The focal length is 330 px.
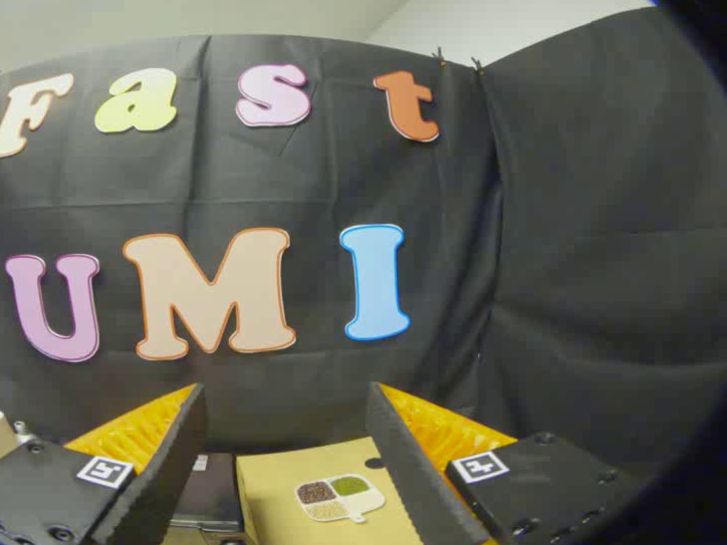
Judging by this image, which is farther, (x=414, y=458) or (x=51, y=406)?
(x=51, y=406)

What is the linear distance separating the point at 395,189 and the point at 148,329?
0.716 m

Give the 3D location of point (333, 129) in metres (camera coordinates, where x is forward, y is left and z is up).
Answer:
(0.770, 0.061, 0.418)

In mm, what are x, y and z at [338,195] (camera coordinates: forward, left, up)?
(770, 55, 212)

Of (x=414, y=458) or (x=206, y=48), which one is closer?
(x=414, y=458)

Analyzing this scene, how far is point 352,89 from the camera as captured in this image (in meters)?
0.800

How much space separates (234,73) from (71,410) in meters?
1.107

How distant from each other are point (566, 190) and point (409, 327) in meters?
0.605

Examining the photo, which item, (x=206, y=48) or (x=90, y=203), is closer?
(x=90, y=203)

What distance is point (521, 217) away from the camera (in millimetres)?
893

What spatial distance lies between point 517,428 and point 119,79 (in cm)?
158.0

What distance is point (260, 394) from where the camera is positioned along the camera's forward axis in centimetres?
68.4

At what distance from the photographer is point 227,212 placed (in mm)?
663

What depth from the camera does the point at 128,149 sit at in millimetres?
567

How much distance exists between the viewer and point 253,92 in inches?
27.25

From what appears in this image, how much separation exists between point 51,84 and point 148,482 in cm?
112.4

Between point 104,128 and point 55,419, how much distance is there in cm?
88.5

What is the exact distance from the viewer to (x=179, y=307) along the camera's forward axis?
61.2 cm

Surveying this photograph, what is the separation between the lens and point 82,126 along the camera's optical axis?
1.678ft

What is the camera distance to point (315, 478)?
1.927 feet

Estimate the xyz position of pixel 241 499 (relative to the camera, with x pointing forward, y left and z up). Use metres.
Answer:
(0.345, 0.149, -0.387)
